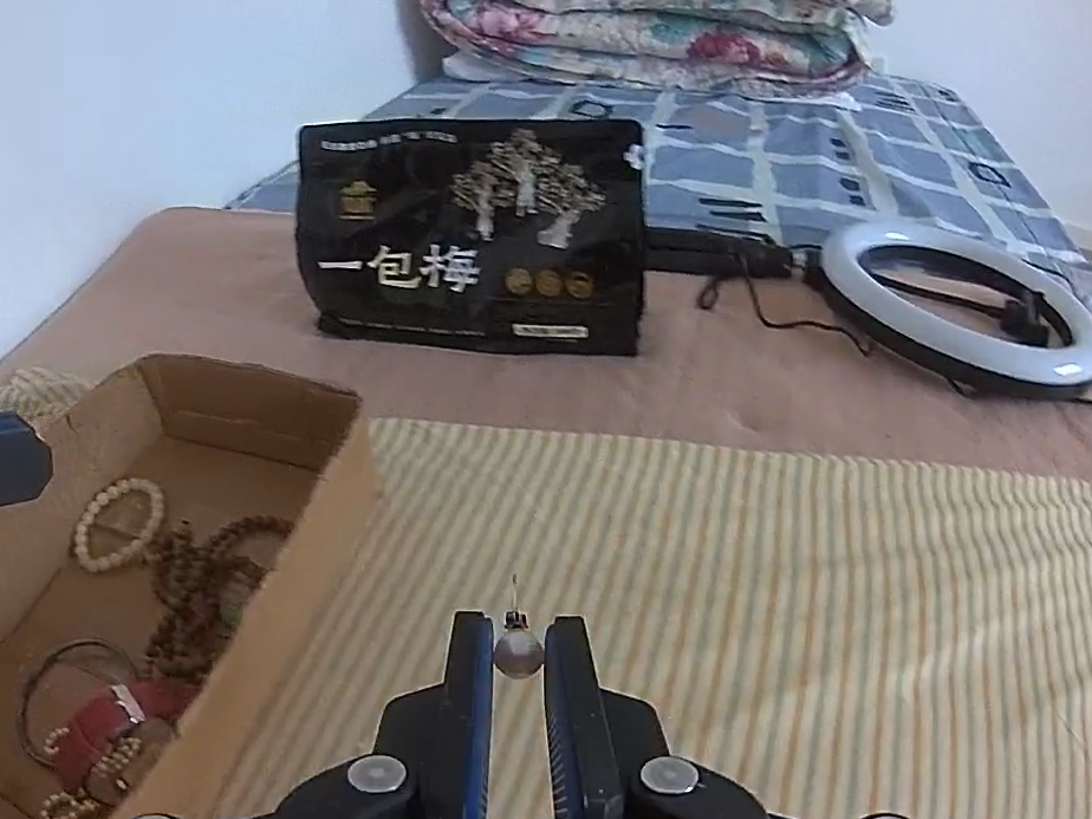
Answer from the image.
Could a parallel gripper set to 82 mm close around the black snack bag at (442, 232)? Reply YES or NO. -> NO
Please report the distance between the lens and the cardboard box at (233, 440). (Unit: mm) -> 406 mm, roughly.
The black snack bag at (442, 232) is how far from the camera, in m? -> Depth: 0.464 m.
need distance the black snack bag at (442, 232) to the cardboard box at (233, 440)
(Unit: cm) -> Estimated: 19.0 cm.
